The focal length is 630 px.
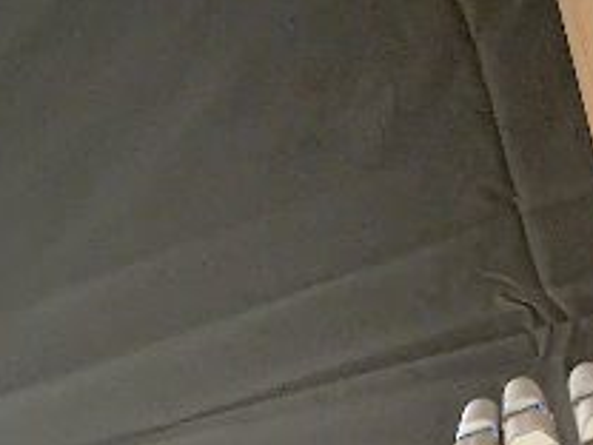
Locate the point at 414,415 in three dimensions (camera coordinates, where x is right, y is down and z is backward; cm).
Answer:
(10.6, 16.0, -55.0)

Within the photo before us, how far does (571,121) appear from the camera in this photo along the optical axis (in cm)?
59.6

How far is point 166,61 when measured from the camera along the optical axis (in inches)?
31.92

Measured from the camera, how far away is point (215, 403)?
63.0 centimetres

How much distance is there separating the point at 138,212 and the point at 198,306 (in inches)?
5.09

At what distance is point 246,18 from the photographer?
0.791m

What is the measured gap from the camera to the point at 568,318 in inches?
20.77

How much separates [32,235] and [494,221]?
0.510 meters

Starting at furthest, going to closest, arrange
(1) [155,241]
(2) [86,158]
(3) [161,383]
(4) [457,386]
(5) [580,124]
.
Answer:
(2) [86,158] → (1) [155,241] → (3) [161,383] → (5) [580,124] → (4) [457,386]

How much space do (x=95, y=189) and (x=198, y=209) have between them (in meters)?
0.130

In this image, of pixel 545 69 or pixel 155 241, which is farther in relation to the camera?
pixel 155 241

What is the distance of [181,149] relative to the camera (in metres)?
0.757

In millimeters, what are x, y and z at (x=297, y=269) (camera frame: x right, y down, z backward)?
(5, 45, -649)

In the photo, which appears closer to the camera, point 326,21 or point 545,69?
point 545,69

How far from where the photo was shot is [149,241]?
2.389 feet

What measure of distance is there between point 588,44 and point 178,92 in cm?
45.2

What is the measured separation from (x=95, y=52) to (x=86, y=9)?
6.1cm

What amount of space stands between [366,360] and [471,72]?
0.957 ft

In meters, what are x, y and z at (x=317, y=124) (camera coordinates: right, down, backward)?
(0.029, -0.091, -0.704)

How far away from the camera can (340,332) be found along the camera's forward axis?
60.7 cm

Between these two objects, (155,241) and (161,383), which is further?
(155,241)

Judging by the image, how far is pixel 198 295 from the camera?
2.236ft

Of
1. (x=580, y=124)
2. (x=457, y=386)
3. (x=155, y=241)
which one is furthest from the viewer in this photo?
(x=155, y=241)
